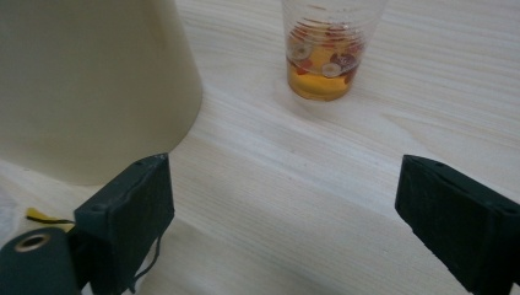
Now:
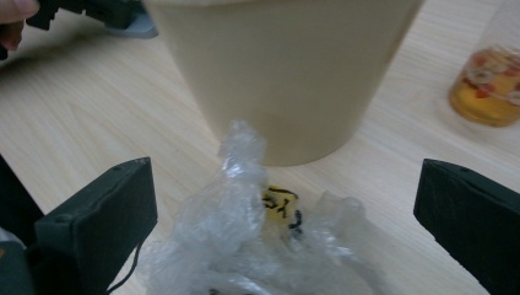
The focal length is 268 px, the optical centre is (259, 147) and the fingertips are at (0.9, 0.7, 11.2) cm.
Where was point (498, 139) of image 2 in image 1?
[329, 113]
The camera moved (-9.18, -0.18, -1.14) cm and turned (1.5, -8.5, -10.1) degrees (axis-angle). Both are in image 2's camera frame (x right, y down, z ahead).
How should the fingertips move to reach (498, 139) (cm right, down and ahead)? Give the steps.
Match in image 1: (329, 113)
Lens distortion: small
Corrected for the turn = (329, 113) rotated by (-1.5, 8.5, 10.1) degrees = (378, 136)
Shift in x = 378 - 498 = -120 px
Pixels from centre = 378 - 259 = 119 px
Depth = (focal length · move right - pixels from centre · move ahead) / shift = (268 · (-9.18) - 119 · (-1.14)) / (-120) = (-2460.24 - (-135.66)) / (-120) = -2324.58 / (-120) = 19.4 cm
Right of the camera ≈ 17.5 cm
Down from the camera ≈ -0.6 cm
Offset = (right, down, depth) - fingertips = (17.5, -0.6, 19.4) - (0.9, 0.7, 11.2) = (16.6, -1.3, 8.2) cm
Is that point where the fingertips would close? no
